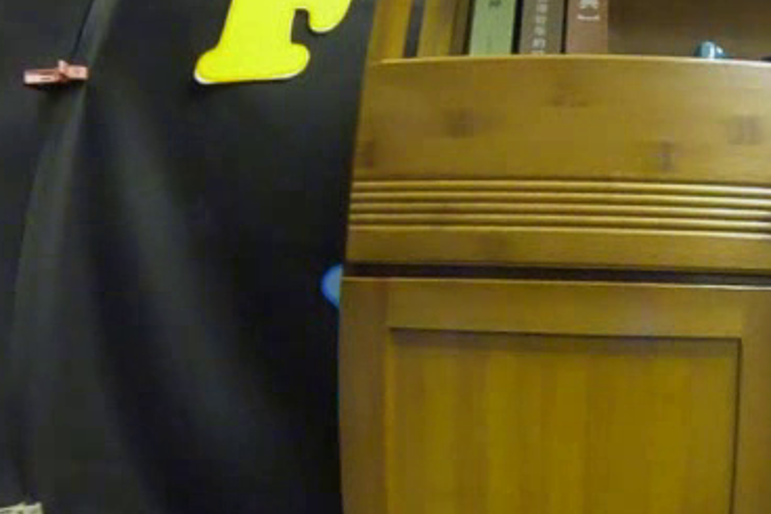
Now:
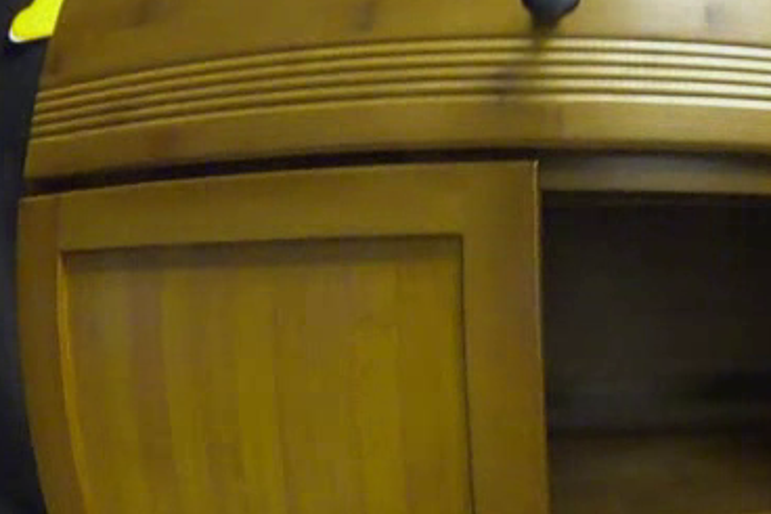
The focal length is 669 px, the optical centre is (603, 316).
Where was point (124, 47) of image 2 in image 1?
[442, 154]
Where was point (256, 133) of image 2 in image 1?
[579, 249]
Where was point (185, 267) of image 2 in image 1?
[513, 350]
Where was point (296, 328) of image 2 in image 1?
[607, 402]
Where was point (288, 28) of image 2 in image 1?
[597, 161]
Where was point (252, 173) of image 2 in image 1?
[572, 279]
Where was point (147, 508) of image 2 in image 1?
out of view
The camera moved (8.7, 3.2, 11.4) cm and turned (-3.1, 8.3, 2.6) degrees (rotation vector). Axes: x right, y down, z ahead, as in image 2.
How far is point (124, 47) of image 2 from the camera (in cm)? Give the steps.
Match in image 1: (442, 154)
Lens distortion: too large to triangulate
Depth by eye ~ 25.8 cm
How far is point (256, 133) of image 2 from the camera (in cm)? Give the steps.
Match in image 1: (579, 249)
Lens distortion: too large to triangulate
Depth by eye ~ 26.9 cm
